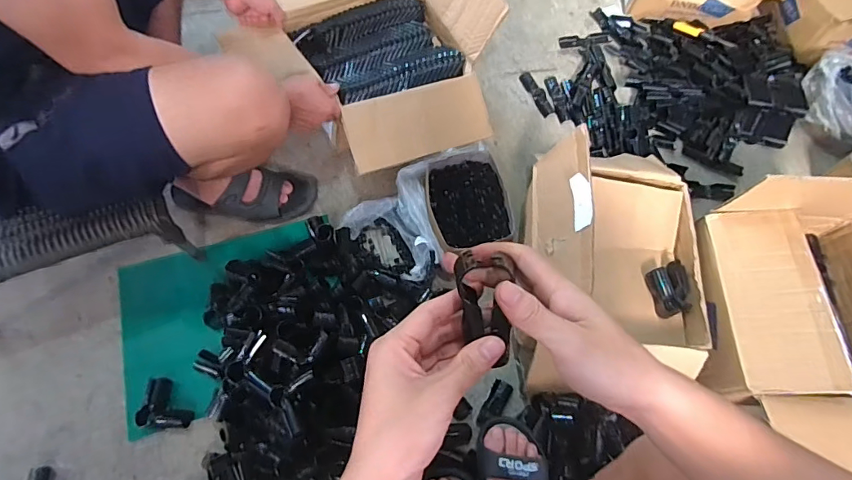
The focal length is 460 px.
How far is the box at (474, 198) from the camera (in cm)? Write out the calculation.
Edges: (453, 156), (472, 247)
Physical span: about 18.6 cm
Span in the image = sqrt((472 - 453)^2 + (247 - 156)^2) = 93 px
Depth = focal length * physical span / span in the image = 460 * 18.6 / 93 = 92.0 cm
